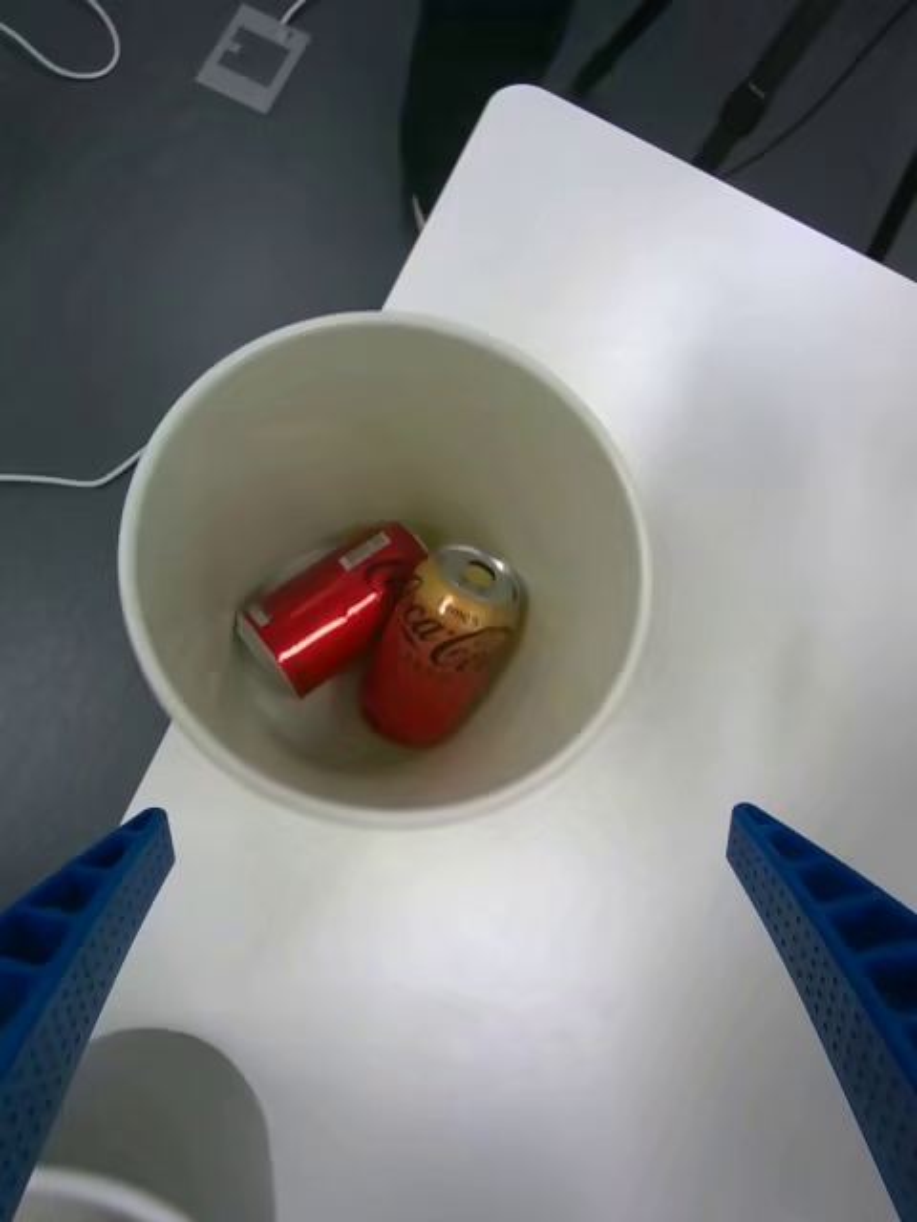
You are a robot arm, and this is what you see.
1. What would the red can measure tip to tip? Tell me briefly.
Probably 116 mm.
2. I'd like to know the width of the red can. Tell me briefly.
About 61 mm, judging by the image.
